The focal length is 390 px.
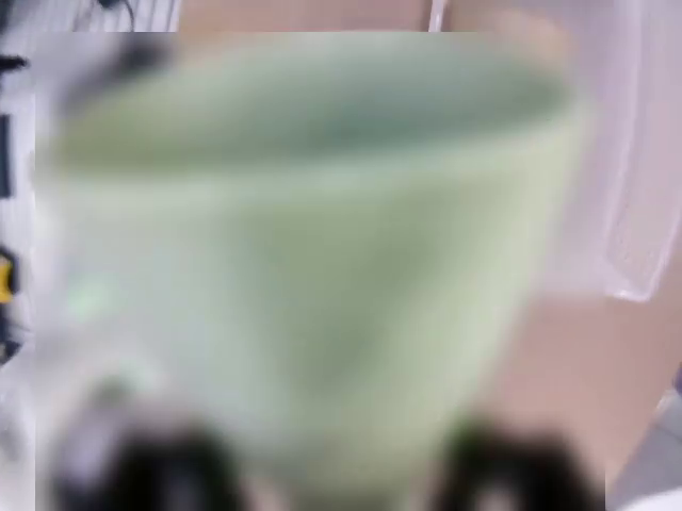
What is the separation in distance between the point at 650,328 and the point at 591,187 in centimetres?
18.1

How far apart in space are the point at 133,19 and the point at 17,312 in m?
0.610

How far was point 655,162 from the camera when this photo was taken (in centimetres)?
25.8

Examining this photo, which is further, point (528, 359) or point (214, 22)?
point (528, 359)

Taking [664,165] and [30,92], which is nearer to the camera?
[664,165]

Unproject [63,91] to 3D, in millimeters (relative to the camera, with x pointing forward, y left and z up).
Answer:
(419, 412, 264)

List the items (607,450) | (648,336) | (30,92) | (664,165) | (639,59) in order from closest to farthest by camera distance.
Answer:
(639,59)
(664,165)
(648,336)
(607,450)
(30,92)

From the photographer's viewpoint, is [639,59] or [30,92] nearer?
[639,59]

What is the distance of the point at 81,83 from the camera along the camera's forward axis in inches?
16.25

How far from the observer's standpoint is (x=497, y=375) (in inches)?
13.73

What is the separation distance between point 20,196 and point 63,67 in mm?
235

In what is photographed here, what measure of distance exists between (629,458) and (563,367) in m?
0.249

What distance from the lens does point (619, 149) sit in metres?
0.260

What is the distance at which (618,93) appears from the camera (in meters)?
0.244

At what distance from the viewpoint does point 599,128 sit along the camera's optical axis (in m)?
0.257

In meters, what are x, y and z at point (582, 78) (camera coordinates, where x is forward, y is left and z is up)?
(0.240, -0.192, 0.153)

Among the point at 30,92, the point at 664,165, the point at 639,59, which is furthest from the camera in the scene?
the point at 30,92

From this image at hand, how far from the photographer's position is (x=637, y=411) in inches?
13.99

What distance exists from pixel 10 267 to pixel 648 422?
106.3cm

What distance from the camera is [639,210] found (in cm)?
27.5

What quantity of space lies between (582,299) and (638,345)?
110mm

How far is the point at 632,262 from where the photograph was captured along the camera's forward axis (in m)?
0.293

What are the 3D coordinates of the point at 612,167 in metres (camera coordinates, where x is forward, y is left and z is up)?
(0.267, -0.232, 0.088)
